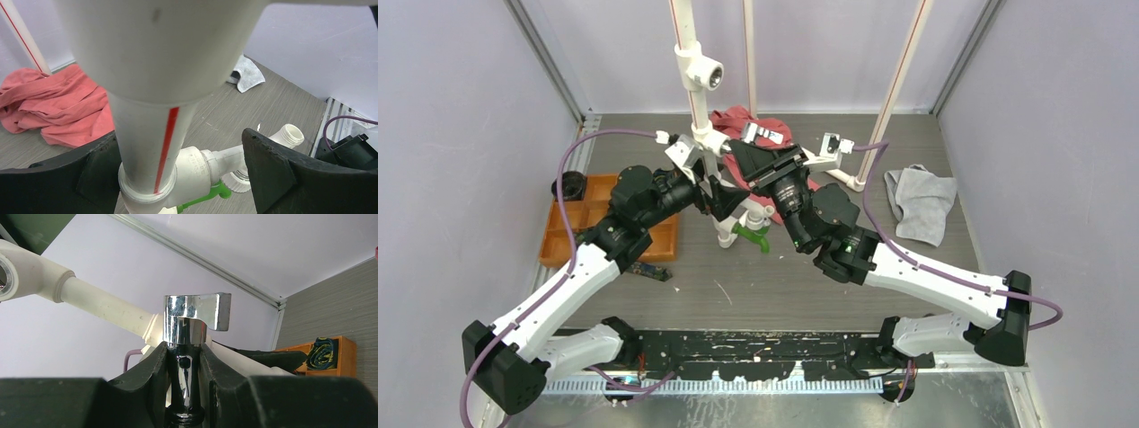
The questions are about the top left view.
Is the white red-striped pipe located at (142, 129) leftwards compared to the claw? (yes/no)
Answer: Yes
